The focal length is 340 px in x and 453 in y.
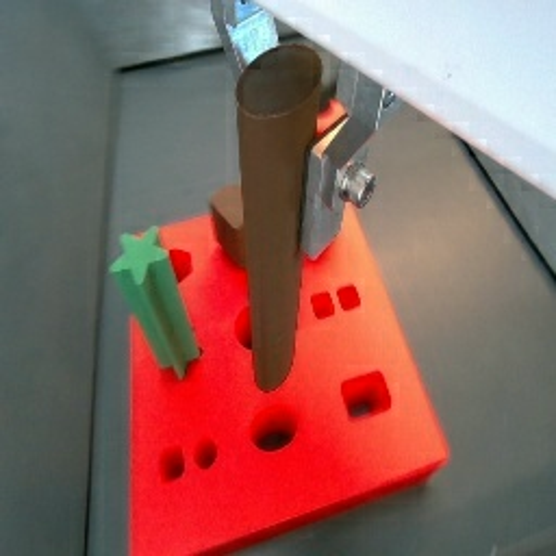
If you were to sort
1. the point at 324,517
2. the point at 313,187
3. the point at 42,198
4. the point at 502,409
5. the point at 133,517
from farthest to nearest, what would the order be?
1. the point at 42,198
2. the point at 502,409
3. the point at 324,517
4. the point at 133,517
5. the point at 313,187

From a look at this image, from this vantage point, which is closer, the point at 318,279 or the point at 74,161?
the point at 318,279

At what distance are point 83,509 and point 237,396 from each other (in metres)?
0.15

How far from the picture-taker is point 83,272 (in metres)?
0.37

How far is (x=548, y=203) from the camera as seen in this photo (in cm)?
38.9

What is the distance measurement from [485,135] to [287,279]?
0.10 m

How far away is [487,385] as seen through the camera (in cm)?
31.9

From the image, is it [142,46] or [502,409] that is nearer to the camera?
[502,409]

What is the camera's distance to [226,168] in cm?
46.9

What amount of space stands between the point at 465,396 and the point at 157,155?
0.44 meters

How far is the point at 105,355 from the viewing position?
1.133 feet

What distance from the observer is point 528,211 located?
40.1cm

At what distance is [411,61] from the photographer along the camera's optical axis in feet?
0.25

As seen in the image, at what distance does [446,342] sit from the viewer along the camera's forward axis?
0.34 m

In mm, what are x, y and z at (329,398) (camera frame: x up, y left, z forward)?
(-70, -45, 268)

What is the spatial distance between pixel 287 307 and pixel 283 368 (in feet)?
0.15

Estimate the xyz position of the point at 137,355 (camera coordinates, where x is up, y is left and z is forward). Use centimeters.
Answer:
(-4.8, 11.4, 29.0)

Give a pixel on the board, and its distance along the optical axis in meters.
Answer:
(326, 468), 0.245 meters
